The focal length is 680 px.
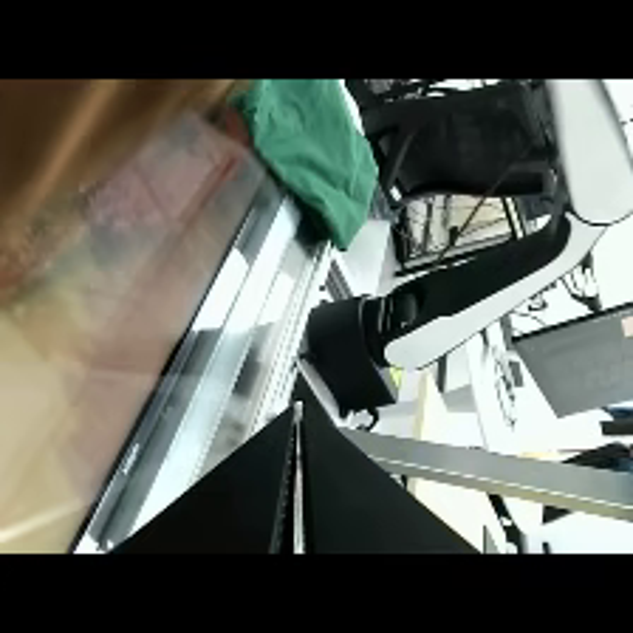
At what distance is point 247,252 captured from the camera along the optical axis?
76.7 cm

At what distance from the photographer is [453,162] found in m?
1.99

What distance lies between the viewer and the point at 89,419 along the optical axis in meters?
0.51

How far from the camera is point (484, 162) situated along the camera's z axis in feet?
6.44

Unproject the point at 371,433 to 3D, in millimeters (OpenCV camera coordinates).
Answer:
(71, 98, 628)

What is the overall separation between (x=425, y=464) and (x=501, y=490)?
6.6cm

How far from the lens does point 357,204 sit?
3.227 feet

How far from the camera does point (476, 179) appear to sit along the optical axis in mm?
2025

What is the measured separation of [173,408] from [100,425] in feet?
0.28

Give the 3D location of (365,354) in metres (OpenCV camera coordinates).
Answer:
(0.081, 0.031, 0.775)

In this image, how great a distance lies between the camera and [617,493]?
0.47m

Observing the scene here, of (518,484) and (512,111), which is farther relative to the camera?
(512,111)

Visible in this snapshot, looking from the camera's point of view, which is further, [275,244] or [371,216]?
[371,216]

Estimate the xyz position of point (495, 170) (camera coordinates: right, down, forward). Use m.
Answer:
(0.586, -0.457, 1.978)

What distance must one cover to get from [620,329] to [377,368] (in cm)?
100.9

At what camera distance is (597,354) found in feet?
5.43

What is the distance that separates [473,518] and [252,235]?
0.75 meters

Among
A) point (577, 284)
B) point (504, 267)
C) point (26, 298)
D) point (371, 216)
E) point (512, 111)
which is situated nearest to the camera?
point (26, 298)

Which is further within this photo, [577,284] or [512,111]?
[577,284]

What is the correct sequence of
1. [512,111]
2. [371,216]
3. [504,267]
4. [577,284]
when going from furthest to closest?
[577,284]
[512,111]
[371,216]
[504,267]

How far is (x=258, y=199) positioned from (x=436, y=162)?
1320mm

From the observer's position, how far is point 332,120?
2.982ft

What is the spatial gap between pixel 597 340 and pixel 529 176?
0.62m
